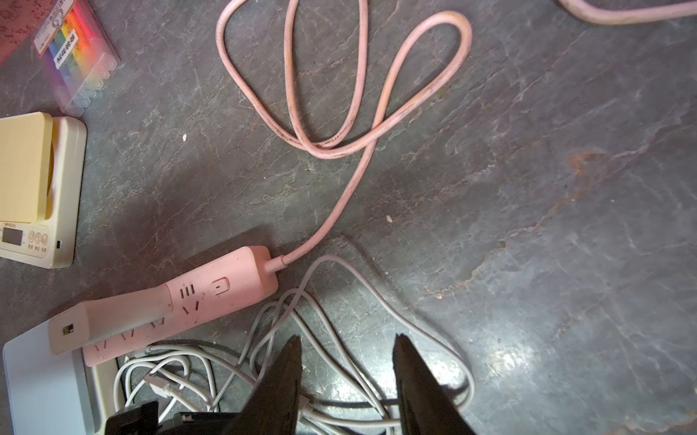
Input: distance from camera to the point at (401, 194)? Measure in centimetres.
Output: Somewhere near 19.3cm.
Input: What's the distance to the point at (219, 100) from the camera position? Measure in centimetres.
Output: That's 25.2cm.
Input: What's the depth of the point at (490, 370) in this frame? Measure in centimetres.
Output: Its depth is about 16.9cm.
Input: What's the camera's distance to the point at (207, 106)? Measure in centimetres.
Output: 25.7cm.
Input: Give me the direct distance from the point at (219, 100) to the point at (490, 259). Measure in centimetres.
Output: Approximately 28.2cm.
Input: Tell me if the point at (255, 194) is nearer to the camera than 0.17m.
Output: No
